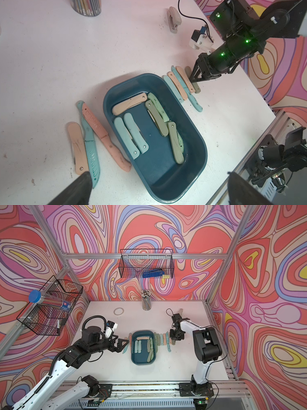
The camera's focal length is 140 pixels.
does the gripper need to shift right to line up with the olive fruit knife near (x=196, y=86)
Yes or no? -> yes
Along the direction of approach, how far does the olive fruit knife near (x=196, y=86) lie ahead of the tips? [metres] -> 0.364m
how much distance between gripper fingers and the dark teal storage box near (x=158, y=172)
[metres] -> 0.236m
